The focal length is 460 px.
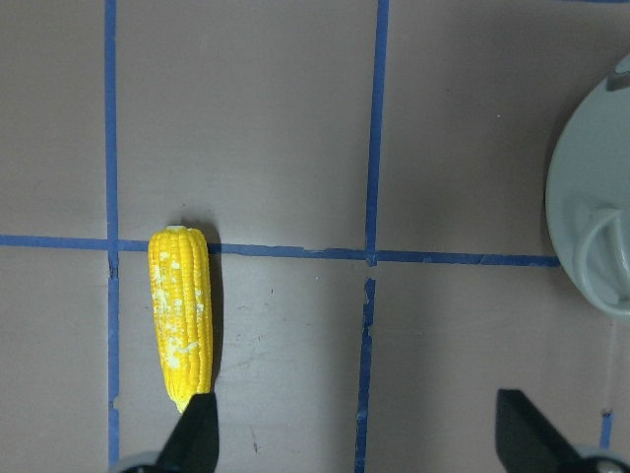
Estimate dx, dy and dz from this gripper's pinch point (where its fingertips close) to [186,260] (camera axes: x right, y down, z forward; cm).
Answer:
(-12.2, -3.9, 22.2)

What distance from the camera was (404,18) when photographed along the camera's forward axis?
40.2 cm

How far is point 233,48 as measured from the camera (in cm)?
40.6

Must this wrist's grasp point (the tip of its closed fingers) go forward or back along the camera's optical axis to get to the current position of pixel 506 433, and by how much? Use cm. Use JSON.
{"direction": "back", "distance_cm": 2.2}

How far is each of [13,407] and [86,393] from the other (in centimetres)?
7.4

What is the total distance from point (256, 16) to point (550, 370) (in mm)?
427

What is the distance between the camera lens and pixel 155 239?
15.21 inches

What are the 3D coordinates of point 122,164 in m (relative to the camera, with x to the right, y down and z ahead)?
(-0.178, -0.068, 0.417)

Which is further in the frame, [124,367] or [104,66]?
[124,367]

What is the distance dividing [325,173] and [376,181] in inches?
1.87

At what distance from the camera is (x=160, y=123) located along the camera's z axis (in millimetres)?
413

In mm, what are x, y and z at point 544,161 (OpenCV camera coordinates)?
(207, -70, 415)

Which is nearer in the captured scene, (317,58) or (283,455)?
(317,58)

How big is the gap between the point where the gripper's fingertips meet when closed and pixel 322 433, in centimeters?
31.5

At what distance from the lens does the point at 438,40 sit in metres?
0.404

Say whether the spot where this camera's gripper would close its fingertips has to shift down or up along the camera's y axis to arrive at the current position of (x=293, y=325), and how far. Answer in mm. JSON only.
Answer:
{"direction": "down", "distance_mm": 26}

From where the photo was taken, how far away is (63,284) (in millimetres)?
430

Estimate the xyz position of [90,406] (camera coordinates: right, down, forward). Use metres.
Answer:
(-0.221, 0.163, 0.443)

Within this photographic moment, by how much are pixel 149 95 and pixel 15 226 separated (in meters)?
0.176

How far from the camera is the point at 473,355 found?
43.7 centimetres

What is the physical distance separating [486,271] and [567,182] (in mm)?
103

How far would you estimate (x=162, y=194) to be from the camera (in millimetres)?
421

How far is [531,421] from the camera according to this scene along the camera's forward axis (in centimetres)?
12.4

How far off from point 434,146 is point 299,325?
0.683 feet
